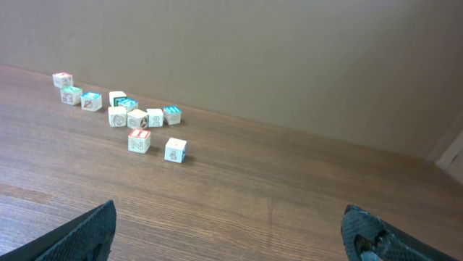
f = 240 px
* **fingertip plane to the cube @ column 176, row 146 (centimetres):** 27.8
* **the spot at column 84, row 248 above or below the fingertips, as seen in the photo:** below
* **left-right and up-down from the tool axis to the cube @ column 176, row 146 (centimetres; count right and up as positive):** (-9.2, -11.9)
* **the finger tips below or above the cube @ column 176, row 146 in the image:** below
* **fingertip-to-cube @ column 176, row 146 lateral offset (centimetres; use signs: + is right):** -9.2
